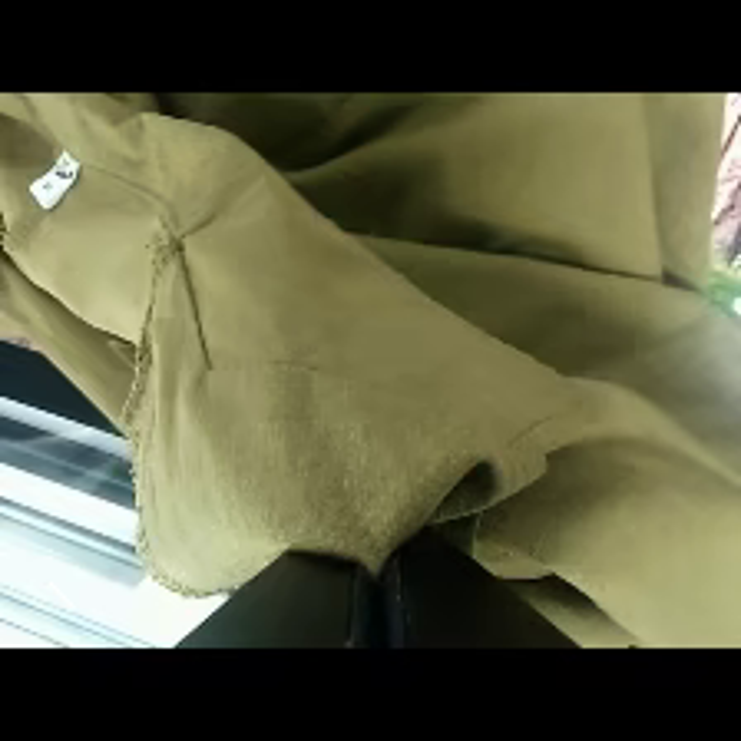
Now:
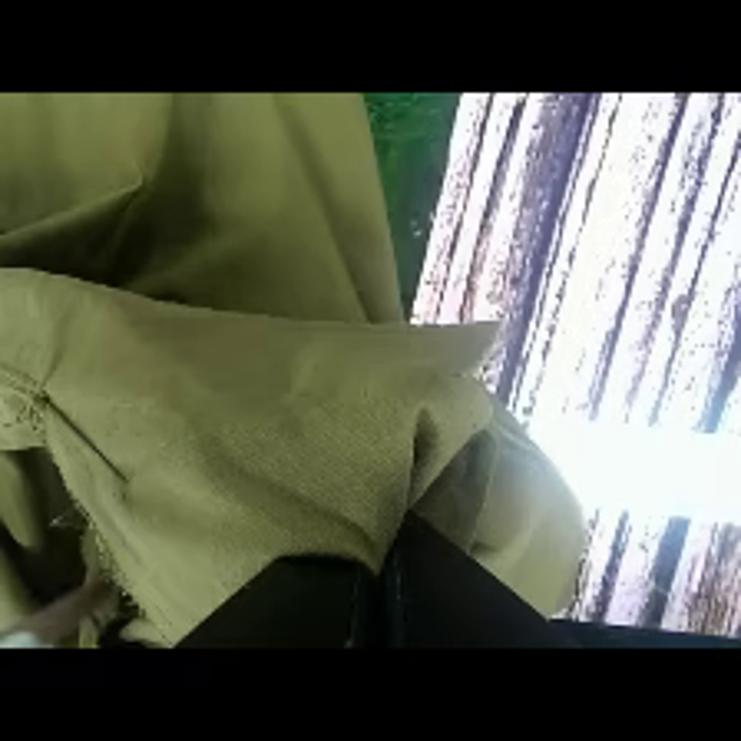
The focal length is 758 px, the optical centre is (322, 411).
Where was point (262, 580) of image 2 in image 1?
on the gripper
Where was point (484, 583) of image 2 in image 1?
on the gripper
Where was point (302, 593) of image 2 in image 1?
on the gripper
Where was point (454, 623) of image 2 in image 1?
on the gripper
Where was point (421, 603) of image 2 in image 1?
on the gripper
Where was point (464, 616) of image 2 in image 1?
on the gripper
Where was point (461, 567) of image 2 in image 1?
on the gripper
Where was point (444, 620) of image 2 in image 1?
on the gripper
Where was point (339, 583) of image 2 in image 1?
on the gripper
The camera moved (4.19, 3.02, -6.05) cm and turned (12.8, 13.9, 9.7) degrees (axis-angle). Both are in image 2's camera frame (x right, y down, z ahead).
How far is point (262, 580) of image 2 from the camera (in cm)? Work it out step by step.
Match in image 1: it moves with the camera, so can't triangulate
Depth by eye ≈ 11.9 cm
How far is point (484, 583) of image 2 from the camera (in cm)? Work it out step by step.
Match in image 1: it moves with the camera, so can't triangulate
Depth by eye ≈ 11.8 cm
